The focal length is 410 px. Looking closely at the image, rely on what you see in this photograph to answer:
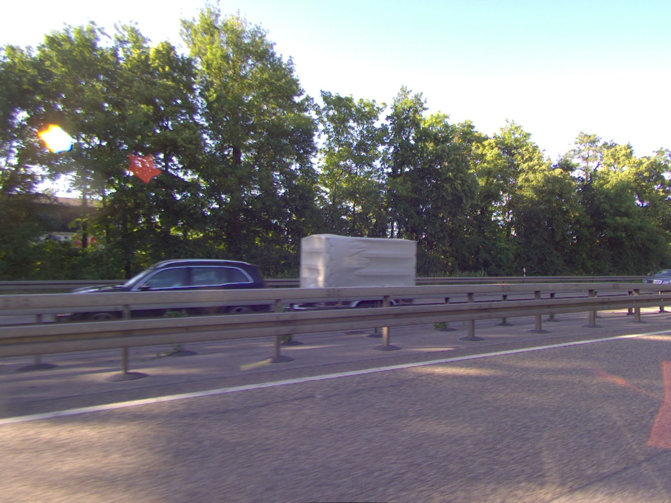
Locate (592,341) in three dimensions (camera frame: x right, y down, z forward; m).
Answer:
(4.65, 1.57, 7.28)

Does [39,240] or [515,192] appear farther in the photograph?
[515,192]

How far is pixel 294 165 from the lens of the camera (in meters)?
24.9

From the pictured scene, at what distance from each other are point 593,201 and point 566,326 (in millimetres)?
32144

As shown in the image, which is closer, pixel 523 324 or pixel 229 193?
pixel 523 324

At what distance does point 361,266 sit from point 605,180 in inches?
1616

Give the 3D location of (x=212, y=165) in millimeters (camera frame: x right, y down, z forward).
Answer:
(-5849, -3913, 19909)

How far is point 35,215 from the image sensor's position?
19893mm

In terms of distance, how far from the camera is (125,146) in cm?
1876

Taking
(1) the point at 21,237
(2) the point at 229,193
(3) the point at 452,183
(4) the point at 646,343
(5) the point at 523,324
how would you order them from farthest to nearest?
(3) the point at 452,183 → (2) the point at 229,193 → (1) the point at 21,237 → (5) the point at 523,324 → (4) the point at 646,343

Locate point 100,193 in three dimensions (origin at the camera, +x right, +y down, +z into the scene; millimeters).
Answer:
(-11945, -2852, 21528)

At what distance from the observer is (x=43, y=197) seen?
20.1 metres

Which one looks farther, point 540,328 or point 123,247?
point 123,247

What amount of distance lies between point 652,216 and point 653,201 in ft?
17.4

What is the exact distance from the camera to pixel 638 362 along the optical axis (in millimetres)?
5869

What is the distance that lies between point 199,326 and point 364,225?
21735mm

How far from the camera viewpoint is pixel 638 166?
3916 cm

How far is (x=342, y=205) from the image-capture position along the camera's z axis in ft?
85.7

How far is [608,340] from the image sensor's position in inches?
292

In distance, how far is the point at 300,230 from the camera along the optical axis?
24423 millimetres

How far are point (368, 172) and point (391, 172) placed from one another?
2.20 metres

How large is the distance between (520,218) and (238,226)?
74.1ft

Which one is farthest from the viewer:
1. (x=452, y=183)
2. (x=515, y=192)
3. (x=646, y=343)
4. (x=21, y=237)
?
(x=515, y=192)
